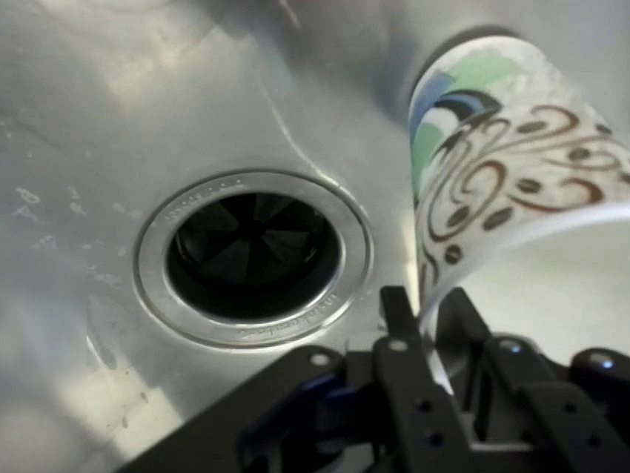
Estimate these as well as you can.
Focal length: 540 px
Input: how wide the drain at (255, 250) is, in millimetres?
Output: 116
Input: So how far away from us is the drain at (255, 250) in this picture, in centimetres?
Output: 30.5
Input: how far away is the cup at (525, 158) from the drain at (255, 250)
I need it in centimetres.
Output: 18.9
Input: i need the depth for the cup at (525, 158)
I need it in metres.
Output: 0.139
